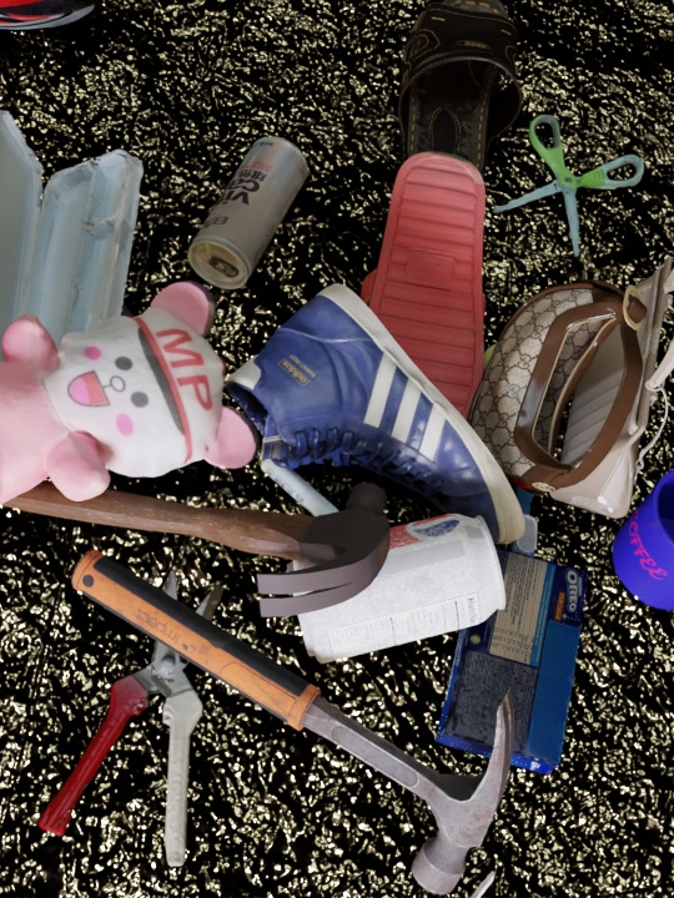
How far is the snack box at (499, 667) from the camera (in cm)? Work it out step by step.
Edges: (532, 556), (487, 755)
Physical size across the view ≈ 14.5 cm
Size in pixels = √((532 − 487)² + (755 − 556)²) = 204 px
Focal length ≈ 1150 px
Depth = focal length × physical size / size in pixels = 1150 × 14.5 / 204 = 81.7 cm
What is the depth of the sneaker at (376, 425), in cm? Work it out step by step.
Edges: (305, 305), (510, 544)
Physical size across the view ≈ 22.7 cm
Size in pixels = √((510 − 305)² + (544 − 305)²) = 315 px
Depth = focal length × physical size / size in pixels = 1150 × 22.7 / 315 = 82.9 cm
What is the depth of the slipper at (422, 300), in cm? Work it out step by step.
Edges: (456, 157), (456, 409)
Physical size across the view ≈ 20.5 cm
Size in pixels = 409 − 157 = 252 px
Depth = focal length × physical size / size in pixels = 1150 × 20.5 / 252 = 93.6 cm
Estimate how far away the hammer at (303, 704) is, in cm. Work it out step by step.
Edges: (87, 551), (462, 873)
Physical size across the view ≈ 31.6 cm
Size in pixels = √((462 − 87)² + (873 − 551)²) = 494 px
Depth = focal length × physical size / size in pixels = 1150 × 31.6 / 494 = 73.6 cm
